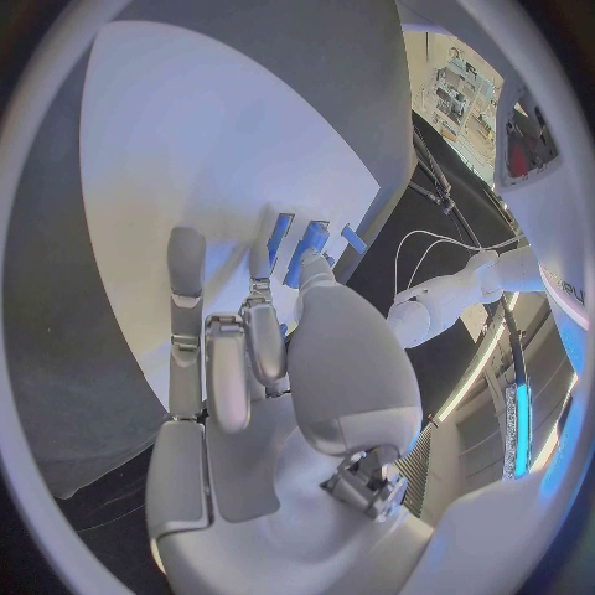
Which object lies further away from the lens, the spot at pixel <148, 282> or the spot at pixel <311, 132>?
The spot at pixel <311, 132>.
Which object lies further away from the lens, the spot at pixel <269, 118> or the spot at pixel <414, 192>?
The spot at pixel <414, 192>.
Which object lies further away from the lens, the spot at pixel <352, 262> or the spot at pixel <249, 138>?
The spot at pixel <352, 262>.
